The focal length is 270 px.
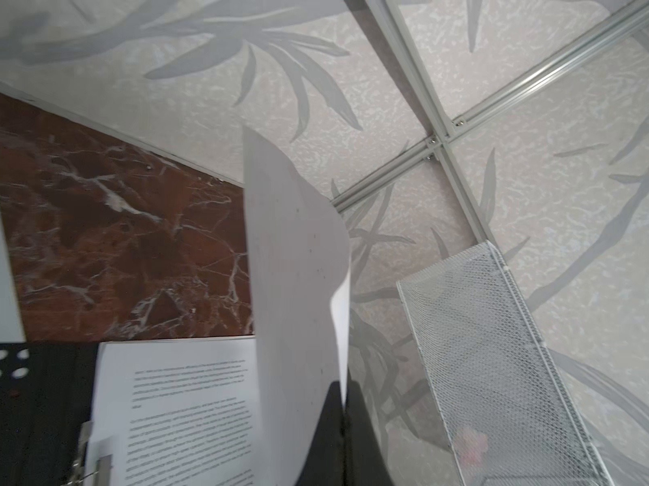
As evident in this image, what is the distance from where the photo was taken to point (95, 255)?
0.34 metres

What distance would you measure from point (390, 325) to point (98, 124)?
618 millimetres

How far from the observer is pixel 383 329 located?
64.0 centimetres

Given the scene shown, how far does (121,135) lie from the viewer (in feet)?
1.39

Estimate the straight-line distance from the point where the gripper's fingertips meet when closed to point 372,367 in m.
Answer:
0.60

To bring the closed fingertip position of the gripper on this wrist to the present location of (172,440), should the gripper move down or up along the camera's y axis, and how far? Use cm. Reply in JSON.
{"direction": "down", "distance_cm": 15.6}

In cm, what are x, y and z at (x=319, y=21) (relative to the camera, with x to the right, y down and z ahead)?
(-0.6, -28.1, 37.1)

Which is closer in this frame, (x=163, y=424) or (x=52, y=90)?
(x=163, y=424)

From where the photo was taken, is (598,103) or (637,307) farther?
(598,103)

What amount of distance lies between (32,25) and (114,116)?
0.11 meters

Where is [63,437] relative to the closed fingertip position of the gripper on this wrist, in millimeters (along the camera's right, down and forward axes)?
(-240, 113, 171)

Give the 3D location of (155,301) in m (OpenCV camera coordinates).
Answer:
(-0.215, 0.070, 0.370)

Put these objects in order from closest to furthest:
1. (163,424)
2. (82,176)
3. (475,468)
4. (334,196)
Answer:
(163,424) < (82,176) < (475,468) < (334,196)

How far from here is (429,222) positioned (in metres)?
0.61

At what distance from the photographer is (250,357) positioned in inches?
17.11

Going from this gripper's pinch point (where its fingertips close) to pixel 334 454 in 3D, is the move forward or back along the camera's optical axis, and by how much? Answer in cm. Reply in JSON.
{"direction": "back", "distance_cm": 3.0}

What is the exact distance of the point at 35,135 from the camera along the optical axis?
1.132 feet

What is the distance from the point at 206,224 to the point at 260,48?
0.27 meters

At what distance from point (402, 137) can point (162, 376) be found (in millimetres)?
581

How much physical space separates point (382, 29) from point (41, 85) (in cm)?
43.5

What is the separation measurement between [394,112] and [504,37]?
209 mm

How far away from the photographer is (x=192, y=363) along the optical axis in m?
0.37

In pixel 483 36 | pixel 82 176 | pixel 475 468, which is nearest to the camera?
pixel 82 176

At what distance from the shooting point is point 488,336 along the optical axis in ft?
1.60

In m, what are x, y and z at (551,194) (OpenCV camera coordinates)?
(0.425, -0.085, 0.476)

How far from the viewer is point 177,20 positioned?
342 mm

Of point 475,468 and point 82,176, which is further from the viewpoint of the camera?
point 475,468
